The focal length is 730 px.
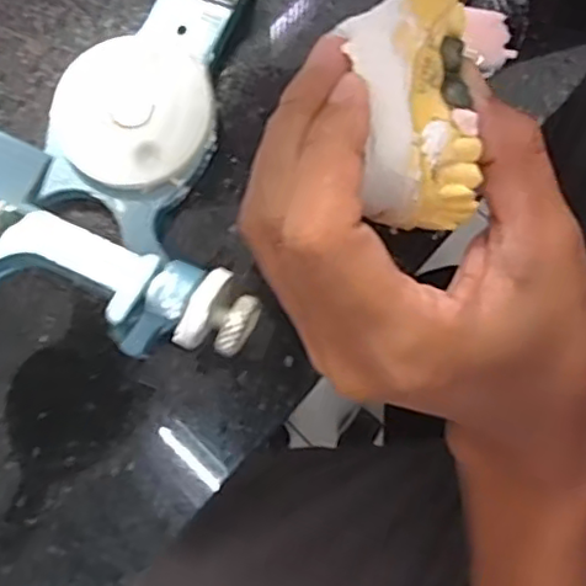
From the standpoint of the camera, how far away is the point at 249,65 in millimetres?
274

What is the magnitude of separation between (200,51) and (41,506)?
6.63 inches

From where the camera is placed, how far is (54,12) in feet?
0.908

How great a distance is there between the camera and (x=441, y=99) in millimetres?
189

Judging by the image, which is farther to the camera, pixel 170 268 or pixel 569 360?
pixel 569 360

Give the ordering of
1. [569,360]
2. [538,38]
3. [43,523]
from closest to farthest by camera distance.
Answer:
[569,360] < [43,523] < [538,38]

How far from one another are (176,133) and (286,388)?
0.097 meters

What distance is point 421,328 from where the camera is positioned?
182 millimetres

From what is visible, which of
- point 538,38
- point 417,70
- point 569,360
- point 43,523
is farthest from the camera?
point 538,38

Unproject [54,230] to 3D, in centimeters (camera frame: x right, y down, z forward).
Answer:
(-5.6, -1.5, 16.8)

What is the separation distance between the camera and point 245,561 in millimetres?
463

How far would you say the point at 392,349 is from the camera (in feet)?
0.600

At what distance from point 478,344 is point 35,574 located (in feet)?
0.530

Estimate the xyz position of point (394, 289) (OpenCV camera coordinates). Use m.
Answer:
(0.024, -0.002, 0.178)

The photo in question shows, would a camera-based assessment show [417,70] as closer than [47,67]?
Yes

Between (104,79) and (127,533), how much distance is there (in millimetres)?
156

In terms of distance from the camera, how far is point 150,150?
0.820ft

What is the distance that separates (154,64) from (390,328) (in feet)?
0.459

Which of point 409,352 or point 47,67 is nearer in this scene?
point 409,352

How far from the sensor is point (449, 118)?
0.617ft

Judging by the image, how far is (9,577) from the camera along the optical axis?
0.245 metres

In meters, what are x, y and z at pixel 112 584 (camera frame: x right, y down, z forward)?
(-0.059, 0.093, 0.247)

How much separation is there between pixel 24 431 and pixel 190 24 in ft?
0.517
